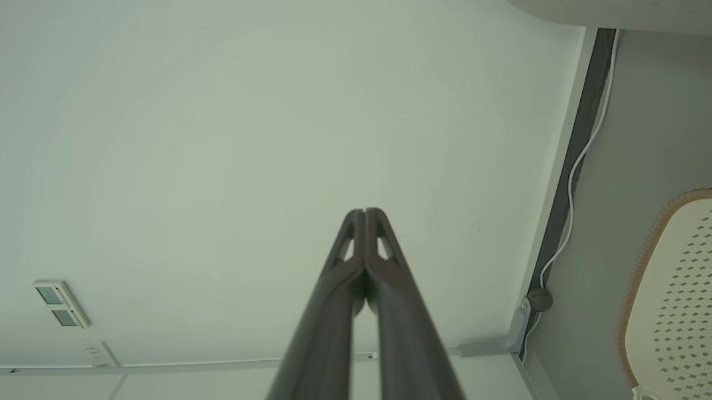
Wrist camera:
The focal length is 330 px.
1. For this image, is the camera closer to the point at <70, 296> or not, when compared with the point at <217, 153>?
No
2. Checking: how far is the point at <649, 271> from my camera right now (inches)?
15.0 inches
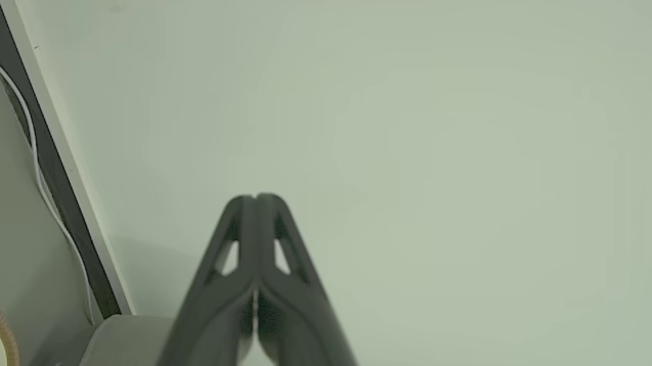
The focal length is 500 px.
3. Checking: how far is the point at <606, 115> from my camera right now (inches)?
25.2 inches
